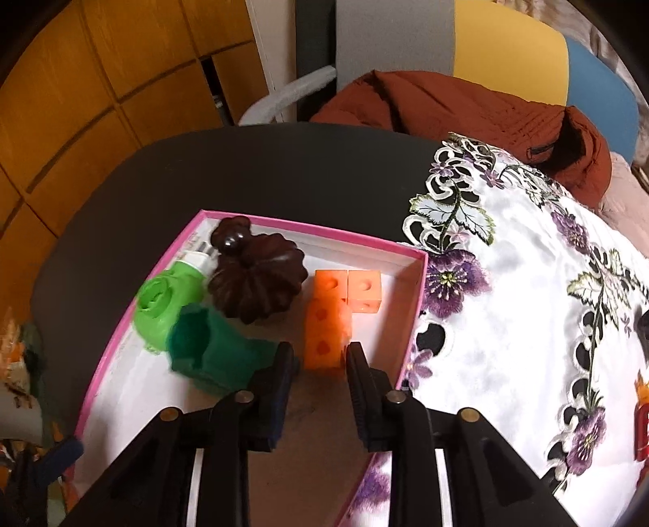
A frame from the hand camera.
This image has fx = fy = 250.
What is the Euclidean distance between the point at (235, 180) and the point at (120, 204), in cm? Close to 25.7 cm.
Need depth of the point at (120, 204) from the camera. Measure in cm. That's 31.6 cm.
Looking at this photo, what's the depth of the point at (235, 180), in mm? The camera is 260 mm from the point at (235, 180).
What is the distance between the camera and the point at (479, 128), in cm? It's 33.8 cm away.
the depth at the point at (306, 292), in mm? Depth: 167 mm.
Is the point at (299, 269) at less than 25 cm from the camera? yep
